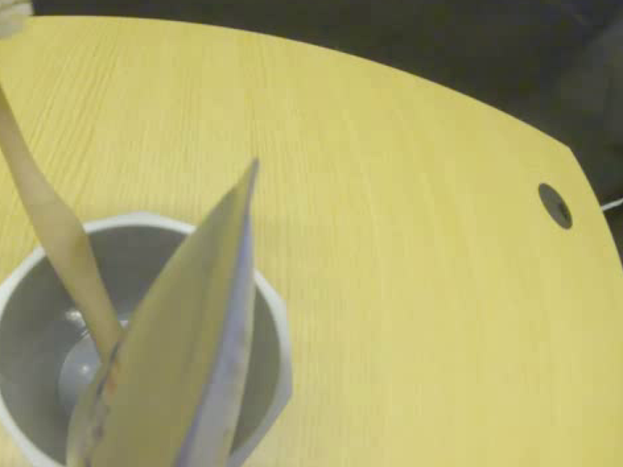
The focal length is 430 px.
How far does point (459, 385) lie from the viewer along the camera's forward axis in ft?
0.775

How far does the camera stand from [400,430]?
0.205 metres

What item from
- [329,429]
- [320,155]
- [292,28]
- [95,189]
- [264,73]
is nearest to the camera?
[329,429]

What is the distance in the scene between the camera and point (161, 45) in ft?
1.008

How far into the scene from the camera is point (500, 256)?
12.24 inches

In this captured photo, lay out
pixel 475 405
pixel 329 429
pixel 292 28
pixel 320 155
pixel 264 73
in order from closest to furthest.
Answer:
pixel 329 429
pixel 475 405
pixel 320 155
pixel 264 73
pixel 292 28

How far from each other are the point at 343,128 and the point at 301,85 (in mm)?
57

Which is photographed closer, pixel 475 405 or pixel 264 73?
pixel 475 405

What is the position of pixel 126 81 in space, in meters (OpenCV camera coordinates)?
(-0.120, -0.130, 0.268)

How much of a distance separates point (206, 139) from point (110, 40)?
152mm

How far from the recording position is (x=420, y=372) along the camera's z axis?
228mm

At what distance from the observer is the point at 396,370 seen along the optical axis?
22.2 centimetres

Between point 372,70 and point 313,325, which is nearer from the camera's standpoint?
point 313,325

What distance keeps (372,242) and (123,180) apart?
0.153 metres

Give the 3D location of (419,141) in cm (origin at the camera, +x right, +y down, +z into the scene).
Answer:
(9.6, -8.7, 34.4)

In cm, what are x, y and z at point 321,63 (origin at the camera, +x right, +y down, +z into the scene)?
(2.3, -17.4, 36.3)

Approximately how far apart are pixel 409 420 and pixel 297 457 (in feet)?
0.231

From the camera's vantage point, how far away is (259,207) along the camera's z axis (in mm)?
243

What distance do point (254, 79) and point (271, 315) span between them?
0.262 m

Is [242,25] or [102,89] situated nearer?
[102,89]

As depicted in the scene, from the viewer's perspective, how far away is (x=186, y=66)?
29.9 cm

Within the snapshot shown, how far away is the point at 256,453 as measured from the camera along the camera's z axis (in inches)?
6.69

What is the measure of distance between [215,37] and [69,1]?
0.195m
